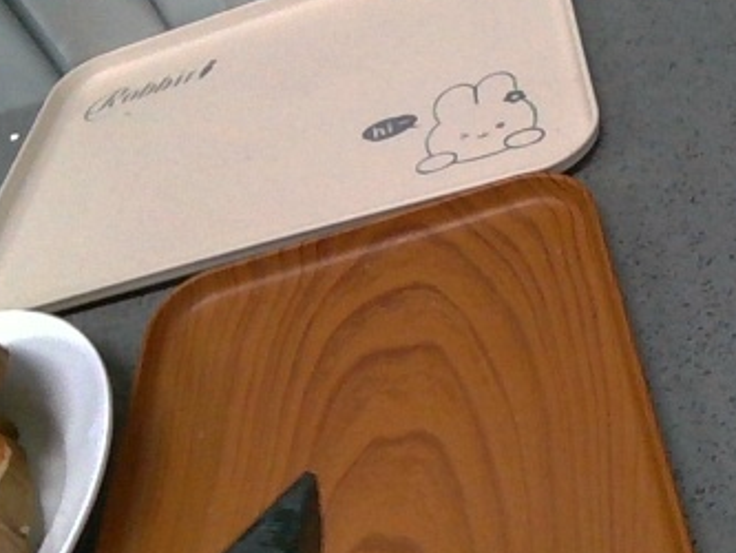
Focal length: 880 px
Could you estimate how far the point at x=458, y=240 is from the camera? approximately 405 mm
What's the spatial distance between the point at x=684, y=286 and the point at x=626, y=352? approximately 42 mm
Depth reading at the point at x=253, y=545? approximately 85 mm
